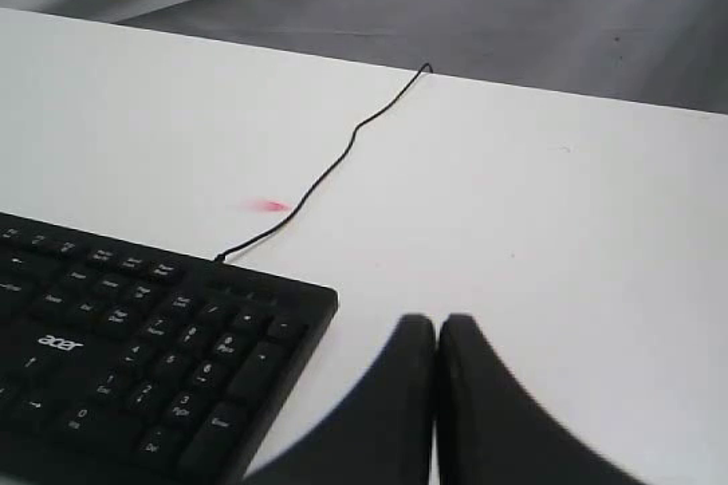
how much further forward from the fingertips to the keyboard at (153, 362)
17.2 cm
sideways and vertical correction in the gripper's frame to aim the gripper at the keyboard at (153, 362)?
Left: 13.0 cm and down: 10.4 cm
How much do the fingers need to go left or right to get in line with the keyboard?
Left: 13.0 cm
